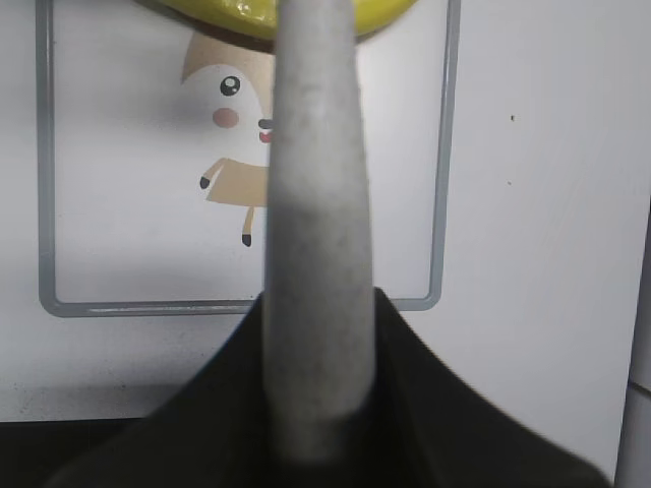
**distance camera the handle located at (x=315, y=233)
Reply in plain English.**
The handle located at (x=315, y=233) sits 7.7 centimeters from the camera.

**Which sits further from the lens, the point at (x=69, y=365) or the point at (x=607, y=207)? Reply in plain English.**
Depth comparison of the point at (x=607, y=207) and the point at (x=69, y=365): the farther is the point at (x=607, y=207).

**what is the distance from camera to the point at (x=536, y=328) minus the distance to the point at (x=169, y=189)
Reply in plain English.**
The depth gap between the point at (x=169, y=189) and the farther point at (x=536, y=328) is 5.5 centimeters.

